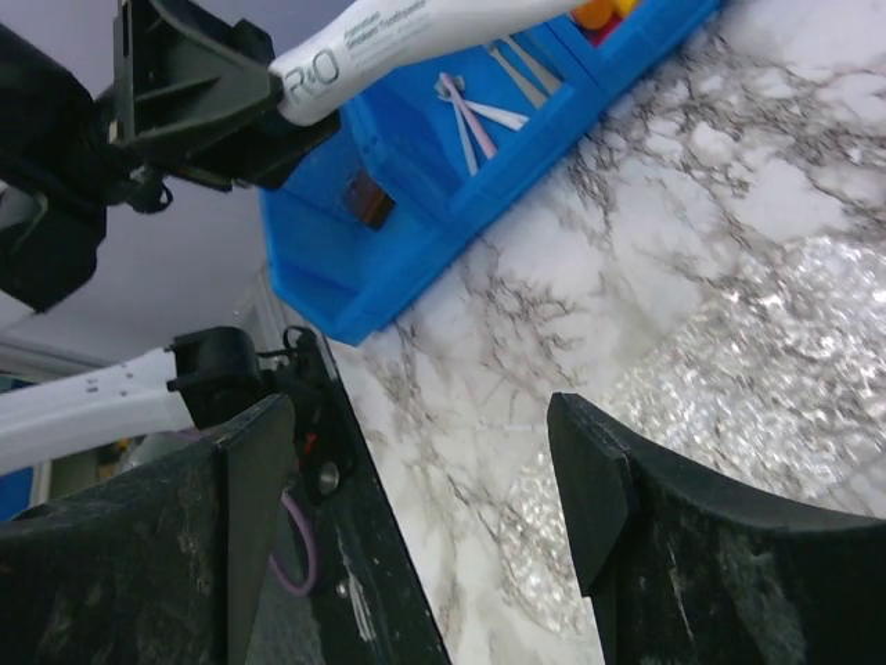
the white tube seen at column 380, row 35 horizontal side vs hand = left
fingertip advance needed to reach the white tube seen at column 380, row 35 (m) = 0.140
